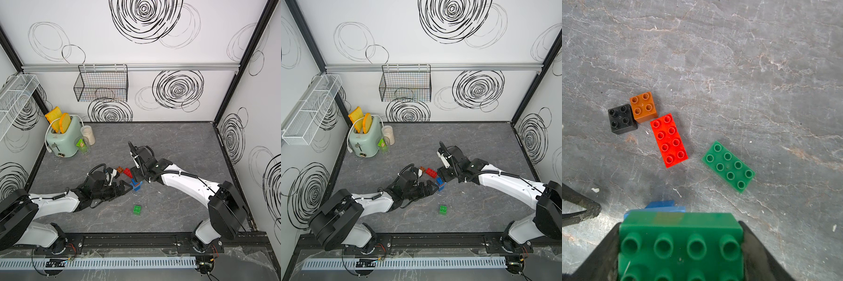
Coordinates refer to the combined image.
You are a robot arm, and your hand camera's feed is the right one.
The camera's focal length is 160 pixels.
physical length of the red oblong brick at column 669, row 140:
6.3 cm
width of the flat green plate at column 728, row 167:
3.1 cm
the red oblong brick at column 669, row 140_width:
3.2 cm
